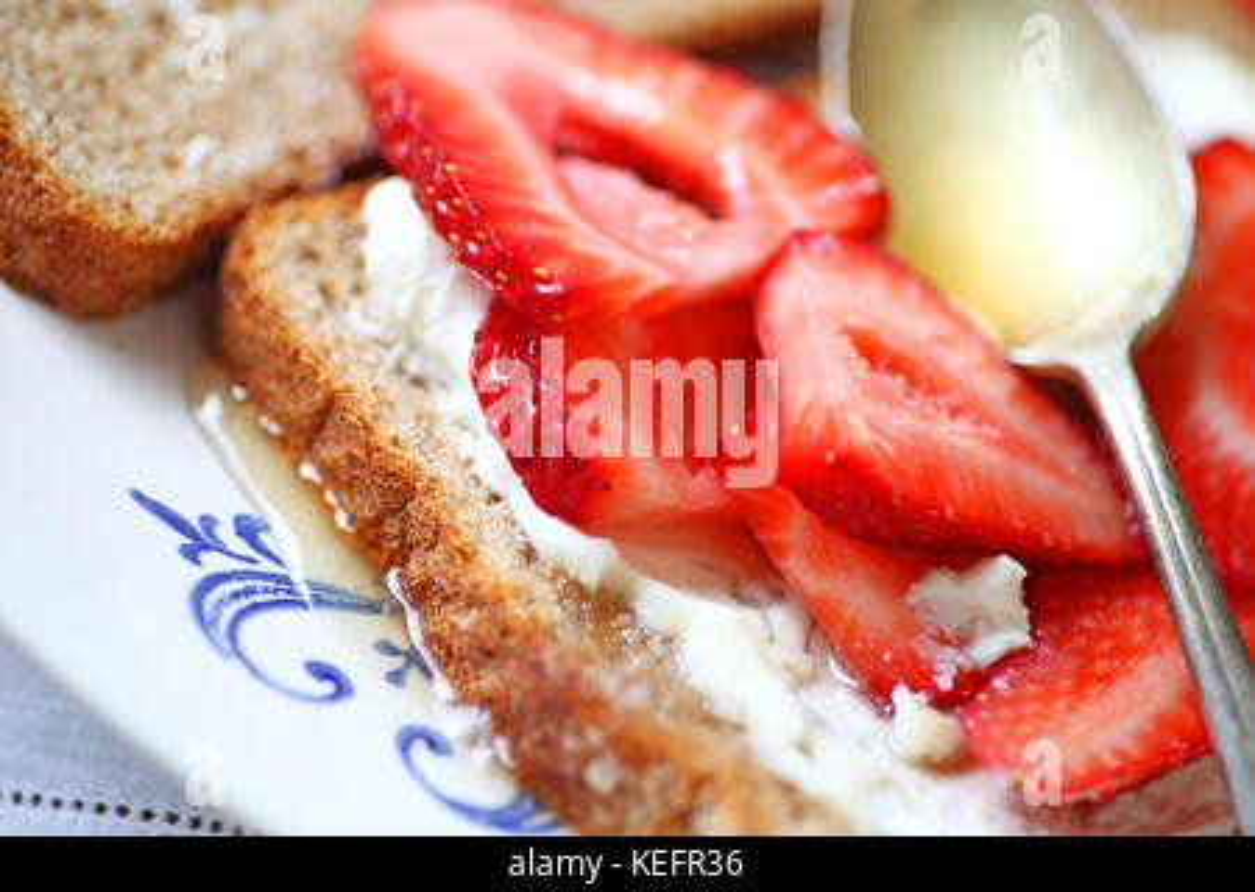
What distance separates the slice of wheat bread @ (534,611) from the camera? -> Around 7.1 inches.
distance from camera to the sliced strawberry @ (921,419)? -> Around 7.4 inches.
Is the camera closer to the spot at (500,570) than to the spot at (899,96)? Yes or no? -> Yes.
